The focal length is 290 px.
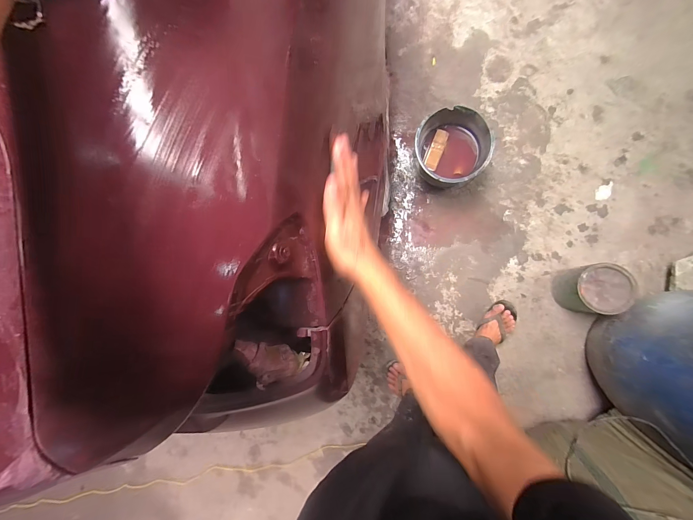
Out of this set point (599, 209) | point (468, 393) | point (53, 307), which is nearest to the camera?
point (53, 307)

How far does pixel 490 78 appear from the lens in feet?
3.604

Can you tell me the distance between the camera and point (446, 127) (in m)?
1.058

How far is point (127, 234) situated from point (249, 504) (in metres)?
1.569

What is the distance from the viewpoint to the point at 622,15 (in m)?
0.956

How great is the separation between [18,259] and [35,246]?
1.9 cm

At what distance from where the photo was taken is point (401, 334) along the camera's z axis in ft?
1.198

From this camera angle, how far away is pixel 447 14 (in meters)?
1.110

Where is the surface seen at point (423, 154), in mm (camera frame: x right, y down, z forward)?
(289, -393, 1094)

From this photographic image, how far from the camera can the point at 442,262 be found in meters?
1.214

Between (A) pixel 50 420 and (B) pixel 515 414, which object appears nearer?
(A) pixel 50 420

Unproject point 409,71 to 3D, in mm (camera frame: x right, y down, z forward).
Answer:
(251, -754, 1173)

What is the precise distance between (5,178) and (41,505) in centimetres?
232.0

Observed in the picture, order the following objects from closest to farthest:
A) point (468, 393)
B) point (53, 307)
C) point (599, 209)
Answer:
point (53, 307) < point (468, 393) < point (599, 209)

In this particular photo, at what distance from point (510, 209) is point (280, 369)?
1.070 metres

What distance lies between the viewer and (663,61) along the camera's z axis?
93.7 cm

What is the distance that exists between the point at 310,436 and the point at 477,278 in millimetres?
988

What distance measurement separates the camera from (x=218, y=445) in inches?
54.08

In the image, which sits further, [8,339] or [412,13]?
[412,13]

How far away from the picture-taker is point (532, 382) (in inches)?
44.66

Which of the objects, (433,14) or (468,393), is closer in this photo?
(468,393)

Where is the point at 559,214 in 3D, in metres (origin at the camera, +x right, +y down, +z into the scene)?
(0.796, -0.171, 1.094)

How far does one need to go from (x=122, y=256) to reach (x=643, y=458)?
1229 mm
